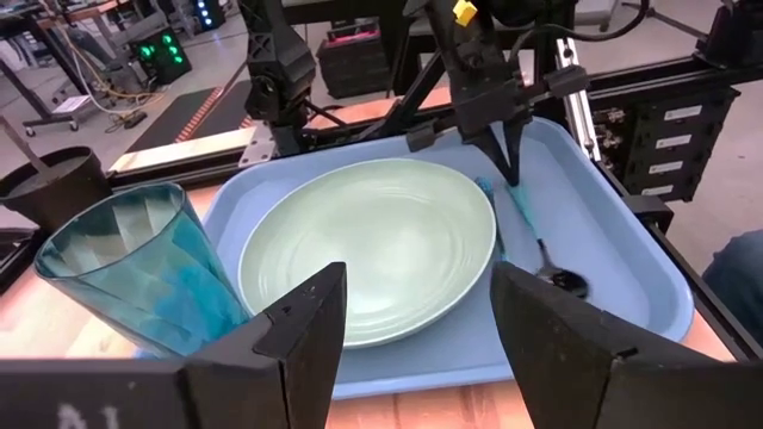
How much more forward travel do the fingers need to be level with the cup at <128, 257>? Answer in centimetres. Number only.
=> 9.5
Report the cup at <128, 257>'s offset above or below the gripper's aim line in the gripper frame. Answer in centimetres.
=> down 3.8
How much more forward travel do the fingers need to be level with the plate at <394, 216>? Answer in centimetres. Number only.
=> 30.1
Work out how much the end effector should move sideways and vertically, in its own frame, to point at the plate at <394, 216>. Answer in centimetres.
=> left 0.1, down 8.6
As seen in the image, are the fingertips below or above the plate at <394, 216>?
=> Below
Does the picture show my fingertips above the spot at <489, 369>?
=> Yes
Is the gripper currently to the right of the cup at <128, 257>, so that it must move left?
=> Yes
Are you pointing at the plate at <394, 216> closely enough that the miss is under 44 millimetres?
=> No
